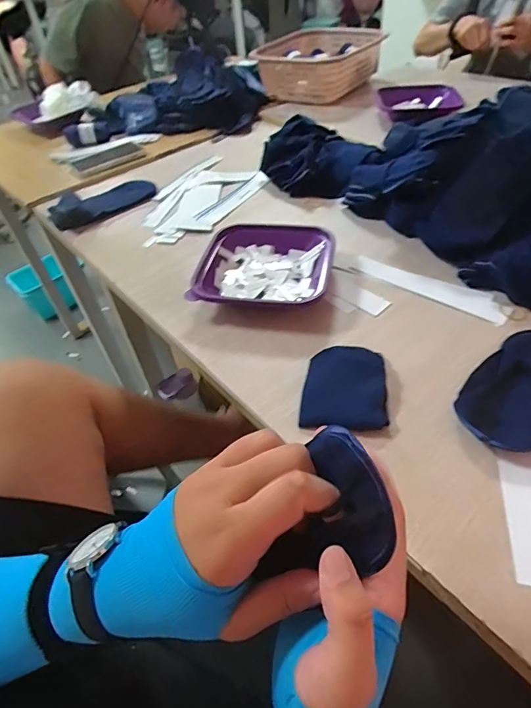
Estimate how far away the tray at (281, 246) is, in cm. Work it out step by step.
Endpoints: (199, 262), (332, 266)
Real size ≈ 19.2 cm
Size in the image = sqrt((332 - 199)^2 + (266 - 262)^2) = 133 px
Focal length ≈ 430 px
Depth = focal length * real size / size in the image = 430 * 19.2 / 133 = 62.1 cm
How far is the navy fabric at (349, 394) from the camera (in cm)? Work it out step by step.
Endpoints: (301, 393), (387, 393)
Real size ≈ 9.2 cm
Size in the image = 387 - 301 = 86 px
Depth = focal length * real size / size in the image = 430 * 9.2 / 86 = 46.0 cm
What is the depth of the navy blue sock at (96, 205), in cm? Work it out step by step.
Endpoints: (49, 218), (154, 184)
Real size ≈ 22.0 cm
Size in the image = sqrt((154 - 49)^2 + (218 - 184)^2) = 110 px
Depth = focal length * real size / size in the image = 430 * 22.0 / 110 = 86.0 cm
